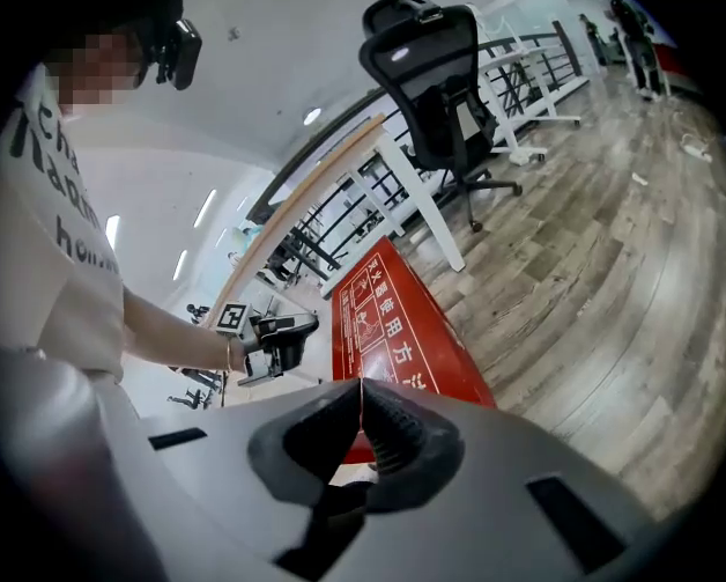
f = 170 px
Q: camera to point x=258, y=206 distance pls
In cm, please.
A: Around 117.9 cm.
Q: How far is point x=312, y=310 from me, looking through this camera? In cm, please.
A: Around 179.8 cm.
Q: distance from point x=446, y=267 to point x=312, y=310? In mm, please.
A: Around 1373 mm.
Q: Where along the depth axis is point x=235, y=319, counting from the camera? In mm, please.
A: Around 273 mm.
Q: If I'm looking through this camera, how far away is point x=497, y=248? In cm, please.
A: Around 73.8 cm.
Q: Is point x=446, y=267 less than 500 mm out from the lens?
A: No.
